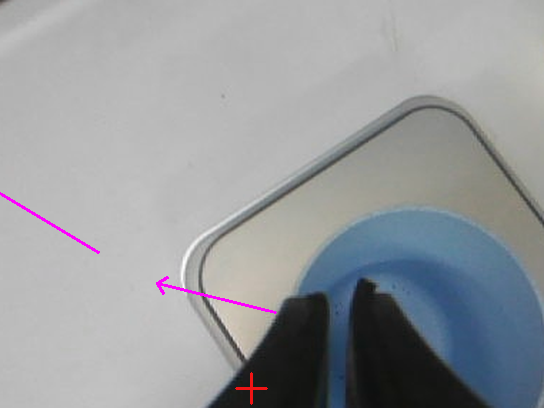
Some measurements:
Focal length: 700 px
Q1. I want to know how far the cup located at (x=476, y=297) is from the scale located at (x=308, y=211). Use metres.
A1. 0.088 meters

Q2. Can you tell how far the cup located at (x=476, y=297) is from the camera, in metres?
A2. 0.215 meters

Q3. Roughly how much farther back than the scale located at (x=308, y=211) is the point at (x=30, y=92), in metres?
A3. 0.055 meters

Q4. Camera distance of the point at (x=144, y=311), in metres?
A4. 0.315 meters

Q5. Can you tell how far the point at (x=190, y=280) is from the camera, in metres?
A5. 0.283 meters

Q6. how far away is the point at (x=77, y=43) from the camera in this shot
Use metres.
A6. 0.344 meters

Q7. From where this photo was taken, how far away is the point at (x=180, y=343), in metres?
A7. 0.312 meters

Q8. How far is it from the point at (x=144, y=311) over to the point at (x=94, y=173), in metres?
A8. 0.068 meters

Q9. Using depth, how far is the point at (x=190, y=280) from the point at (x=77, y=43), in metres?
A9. 0.137 meters

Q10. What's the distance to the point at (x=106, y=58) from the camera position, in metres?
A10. 0.342 meters

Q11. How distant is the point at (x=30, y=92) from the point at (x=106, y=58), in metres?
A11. 0.038 meters

